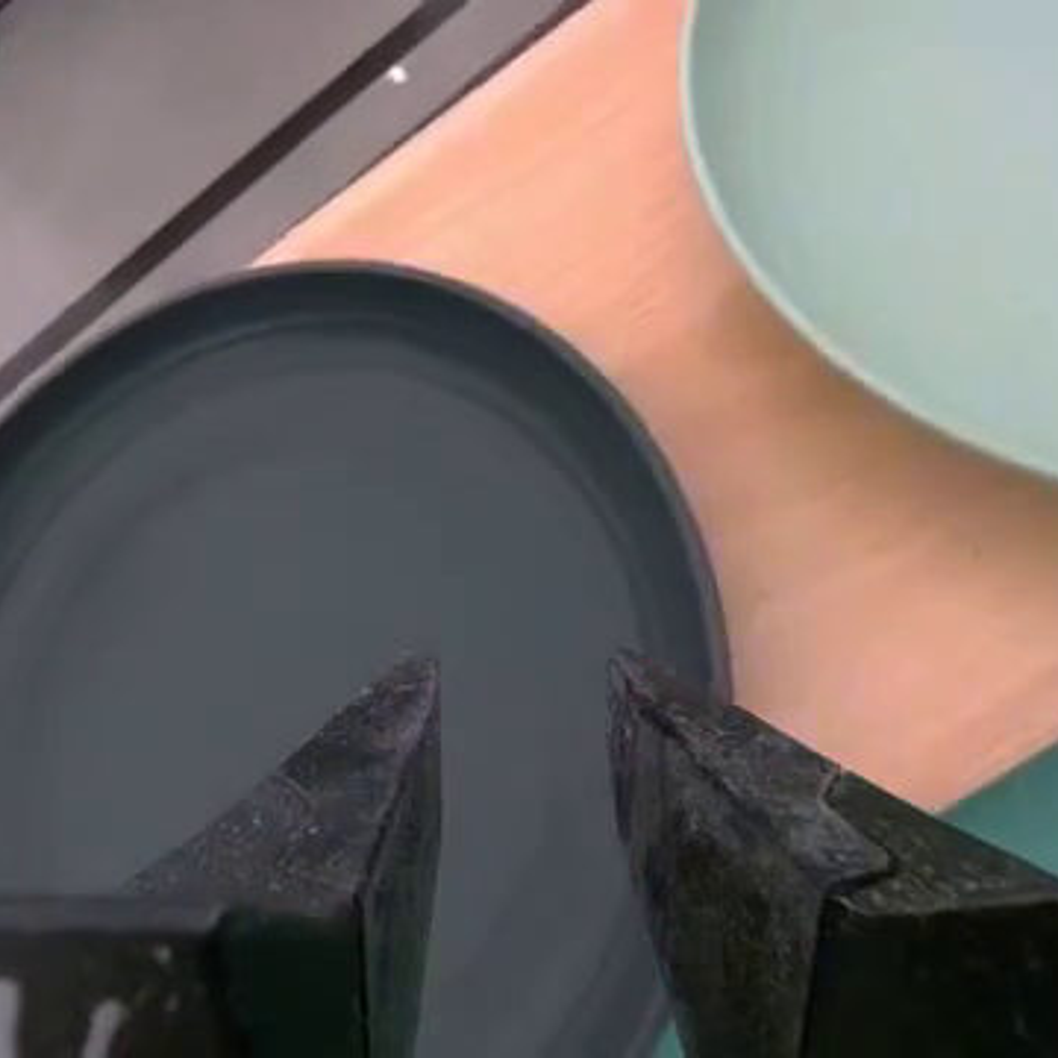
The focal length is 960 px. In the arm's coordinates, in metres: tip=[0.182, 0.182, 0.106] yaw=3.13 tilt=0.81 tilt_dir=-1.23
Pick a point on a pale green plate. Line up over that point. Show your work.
Pale green plate: pixel (1044, 189)
Spot straight below the gripper: (649, 790)
Gap right in the picture ≈ 0.089 m
Gap up in the picture ≈ 0.110 m
Picture right, in the arm's axes = (cos(yaw), sin(yaw)) = (cos(3.13), sin(3.13)) = (-1.000, 0.012)
Picture up, in the arm's axes = (-sin(yaw), cos(yaw)) = (-0.012, -1.000)
Move = gap right * picture right + gap up * picture up = 0.089 * (-1.000, 0.012) + 0.110 * (-0.012, -1.000) = (-0.090, -0.109) m
Target = tip + move = (0.182, 0.182) + (-0.090, -0.109) = (0.092, 0.073) m
Distance to move = sqrt((-0.090)^2 + (-0.109)^2) = 0.141 m
Lined up to begin with (within 0.02 m)? 0.141 >= 0.02, so no
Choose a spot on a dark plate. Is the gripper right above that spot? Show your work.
Dark plate: pixel (327, 483)
Spot straight below the gripper: (649, 790)
Gap right in the picture ≈ -0.070 m
Gap up in the picture ≈ 0.075 m
Picture right, in the arm's axes = (cos(yaw), sin(yaw)) = (cos(3.13), sin(3.13)) = (-1.000, 0.012)
Picture up, in the arm's axes = (-sin(yaw), cos(yaw)) = (-0.012, -1.000)
Move = gap right * picture right + gap up * picture up = -0.070 * (-1.000, 0.012) + 0.075 * (-0.012, -1.000) = (0.069, -0.076) m
Target = tip + move = (0.182, 0.182) + (0.069, -0.076) = (0.251, 0.106) m
Distance to move = sqrt(0.069^2 + (-0.076)^2) = 0.103 m
Lined up (within 0.02 m)? 0.103 >= 0.02, so no
